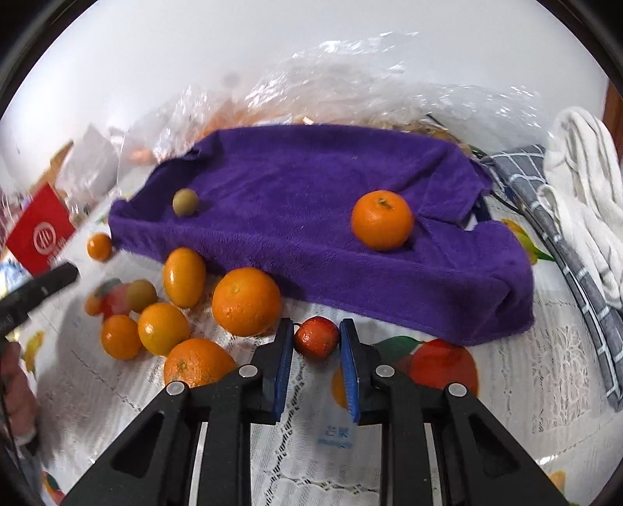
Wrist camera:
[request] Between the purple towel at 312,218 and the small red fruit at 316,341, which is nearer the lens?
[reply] the small red fruit
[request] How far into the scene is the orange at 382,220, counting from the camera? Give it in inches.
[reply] 6in
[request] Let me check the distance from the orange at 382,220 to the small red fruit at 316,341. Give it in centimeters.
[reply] 8cm
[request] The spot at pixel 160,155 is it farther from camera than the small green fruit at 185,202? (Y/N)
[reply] Y
